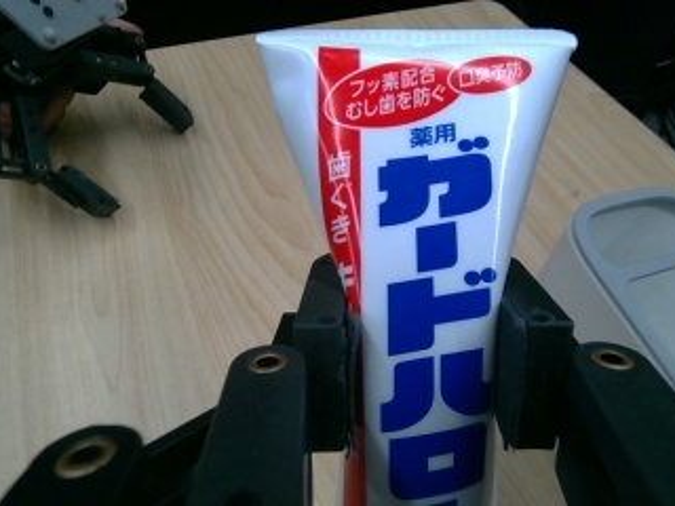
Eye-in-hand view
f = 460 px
How far into the scene is the spot at pixel (x=131, y=403), counting from the camera? Roughly 0.251 m
What is the depth value of the spot at pixel (x=72, y=125)? Roughly 0.375 m
Is it the case that the spot at pixel (x=32, y=98) lies farther from the camera than the spot at pixel (x=593, y=188)? No
need distance the spot at pixel (x=382, y=222) to the spot at pixel (x=593, y=188) Roughly 0.348 m
If I'm looking through this camera, how far away is the spot at pixel (x=393, y=262)? Roughly 0.077 m
